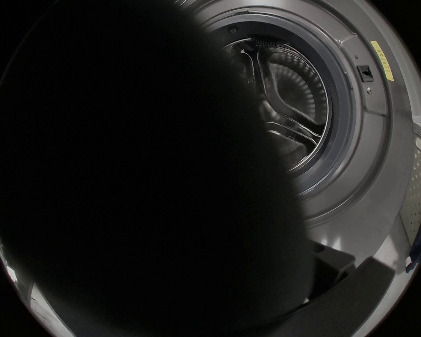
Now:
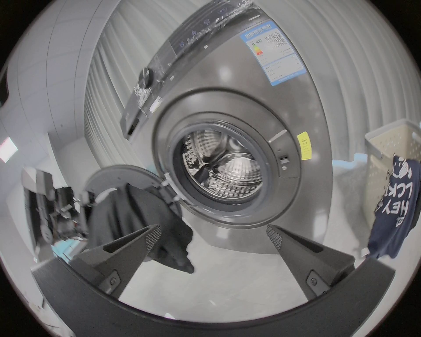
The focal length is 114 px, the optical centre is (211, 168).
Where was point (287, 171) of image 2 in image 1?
[372, 95]
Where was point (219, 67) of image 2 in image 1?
out of view
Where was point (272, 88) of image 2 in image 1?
out of view
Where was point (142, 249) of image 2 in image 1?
on the gripper
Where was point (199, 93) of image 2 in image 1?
out of view
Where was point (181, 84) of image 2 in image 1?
out of view
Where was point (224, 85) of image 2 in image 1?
out of view
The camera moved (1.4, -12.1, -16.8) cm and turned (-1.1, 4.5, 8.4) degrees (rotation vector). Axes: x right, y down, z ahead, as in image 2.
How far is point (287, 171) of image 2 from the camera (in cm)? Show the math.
Same point in image 1: (372, 95)
Lens distortion: too large to triangulate
Depth ≈ 21.8 cm
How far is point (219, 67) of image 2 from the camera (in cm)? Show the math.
Same point in image 1: out of view, so can't triangulate
Depth ≈ 16.5 cm
